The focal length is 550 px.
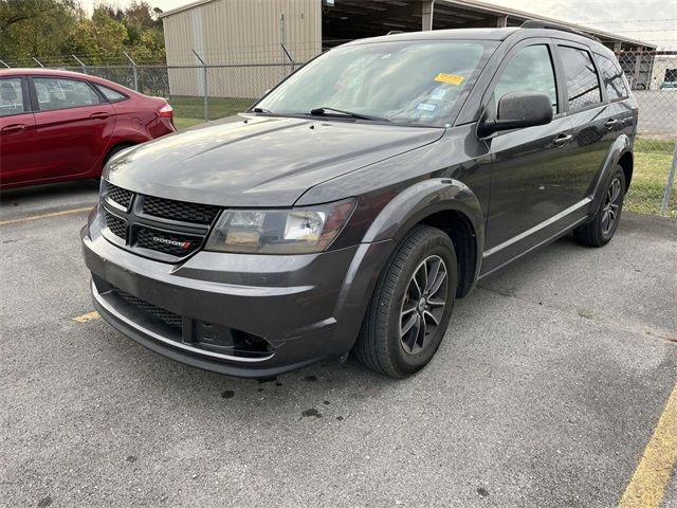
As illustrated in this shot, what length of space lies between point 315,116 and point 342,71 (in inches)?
21.4

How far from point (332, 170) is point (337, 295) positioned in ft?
1.80

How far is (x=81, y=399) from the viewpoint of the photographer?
8.70ft

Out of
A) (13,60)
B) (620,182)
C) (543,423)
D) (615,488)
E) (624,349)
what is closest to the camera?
(615,488)

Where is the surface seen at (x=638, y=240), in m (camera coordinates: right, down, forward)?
(2.96, -0.13, 5.39)

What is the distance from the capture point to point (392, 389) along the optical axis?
277 centimetres

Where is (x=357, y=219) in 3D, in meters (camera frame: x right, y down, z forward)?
(0.08, -0.15, 2.34)

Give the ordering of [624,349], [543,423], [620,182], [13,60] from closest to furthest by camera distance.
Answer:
[543,423] → [624,349] → [620,182] → [13,60]

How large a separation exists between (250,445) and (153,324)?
72cm

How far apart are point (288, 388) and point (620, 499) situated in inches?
60.0

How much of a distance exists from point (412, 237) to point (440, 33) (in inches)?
67.1

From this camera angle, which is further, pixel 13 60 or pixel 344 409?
pixel 13 60

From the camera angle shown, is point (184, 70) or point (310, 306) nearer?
point (310, 306)

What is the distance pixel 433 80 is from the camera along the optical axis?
322 cm

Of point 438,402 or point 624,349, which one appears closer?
point 438,402

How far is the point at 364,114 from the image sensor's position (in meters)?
3.24

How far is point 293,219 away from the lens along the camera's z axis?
7.32 ft

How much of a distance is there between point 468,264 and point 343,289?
3.68 ft

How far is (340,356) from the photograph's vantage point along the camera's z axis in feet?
8.21

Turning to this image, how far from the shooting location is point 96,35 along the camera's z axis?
3928 cm

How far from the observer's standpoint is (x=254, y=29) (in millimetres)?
23953

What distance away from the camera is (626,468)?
225 centimetres

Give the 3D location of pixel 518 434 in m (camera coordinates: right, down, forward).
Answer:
(0.81, 0.81, 2.45)
